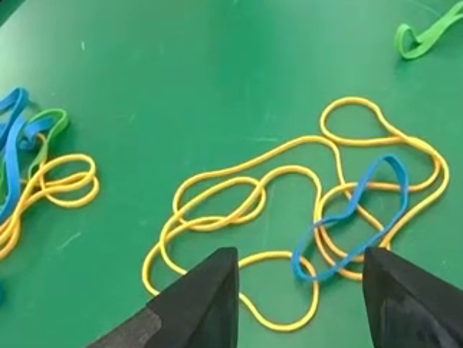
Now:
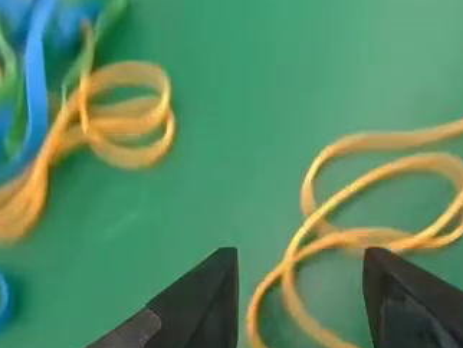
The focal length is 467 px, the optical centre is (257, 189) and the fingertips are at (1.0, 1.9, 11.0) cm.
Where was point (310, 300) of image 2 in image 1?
[179, 262]
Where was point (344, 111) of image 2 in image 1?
[195, 162]
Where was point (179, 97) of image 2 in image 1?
[100, 170]
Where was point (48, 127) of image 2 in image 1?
[20, 193]
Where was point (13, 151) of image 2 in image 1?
out of view
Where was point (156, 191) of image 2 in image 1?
[87, 220]
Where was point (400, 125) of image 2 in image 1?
[223, 166]
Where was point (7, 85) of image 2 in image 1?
out of view
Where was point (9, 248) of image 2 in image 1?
out of view
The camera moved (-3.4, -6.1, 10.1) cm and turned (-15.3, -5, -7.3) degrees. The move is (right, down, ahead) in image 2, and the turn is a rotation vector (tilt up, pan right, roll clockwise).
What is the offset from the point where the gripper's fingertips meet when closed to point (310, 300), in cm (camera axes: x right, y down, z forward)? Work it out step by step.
Same point in image 1: (179, 262)
Lens distortion: small
Without the rotation = (179, 262) rotated by (15.3, 5, 7.3) degrees = (220, 129)
Disparity in y = 129 − 300 = -171 px
Pixels from centre = 129 − 189 = -60 px
Depth = (focal length × move down − pixels from centre × move ahead) ÷ disparity = (467 × (-6.1) − (-60) × 10.1) ÷ (-171) = (-2848.7 − (-606)) ÷ (-171) = -2242.7 ÷ (-171) = 13.1 cm
Right of the camera = (x − centre x) × depth ÷ focal length = (310 − 257) × 13.1 ÷ 467 = 1.5 cm
Down from the camera = (y − centre y) × depth ÷ focal length = (300 − 189) × 13.1 ÷ 467 = 3.1 cm
From the fingertips = (right, down, depth) − fingertips = (1.5, 3.1, 13.1) − (1.0, 1.9, 11.0) = (0.5, 1.2, 2.1) cm
Is that point where the fingertips would close? no
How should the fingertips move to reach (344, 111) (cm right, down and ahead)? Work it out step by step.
Same point in image 1: (195, 162)
Lens distortion: small
Without the rotation = (195, 162) rotated by (15.3, 5, 7.3) degrees = (246, 27)
Disparity in x = 246 − 344 = -98 px
Pixels from centre = 246 − 257 = -11 px
Depth = (focal length × move right − pixels from centre × move ahead) ÷ disparity = (467 × (-3.4) − (-11) × 10.1) ÷ (-98) = (-1587.8 − (-111.1)) ÷ (-98) = -1476.7 ÷ (-98) = 15.1 cm
Right of the camera = (x − centre x) × depth ÷ focal length = (344 − 257) × 15.1 ÷ 467 = 2.8 cm
Down from the camera = (y − centre y) × depth ÷ focal length = (111 − 189) × 15.1 ÷ 467 = -2.5 cm
From the fingertips = (right, down, depth) − fingertips = (2.8, -2.5, 15.1) − (1.0, 1.9, 11.0) = (1.8, -4.4, 4.1) cm
Is that point where the fingertips would close? no
